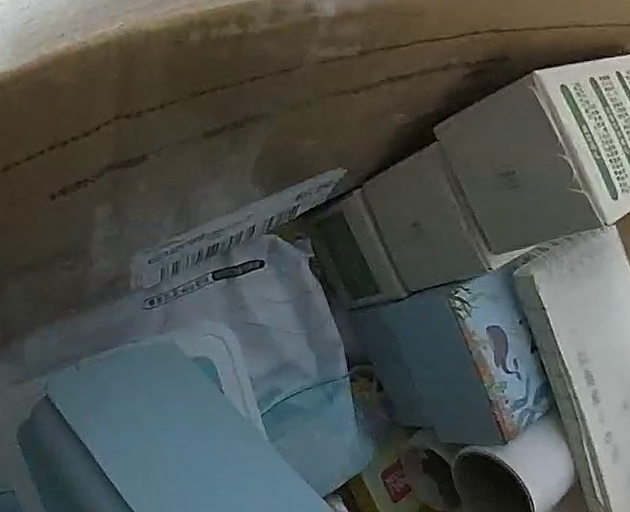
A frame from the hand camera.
**Question:** Tell me how far into the scene the point at [30, 200] sits, measured from the camera. (Unit: inches)
**Answer:** 4.0

**Question:** please estimate depth for the point at [565, 260]
(Unit: inches)
**Answer:** 8.1

**Question:** Distance, the point at [473, 168] to the point at [565, 260] (inches)?
**Answer:** 2.5

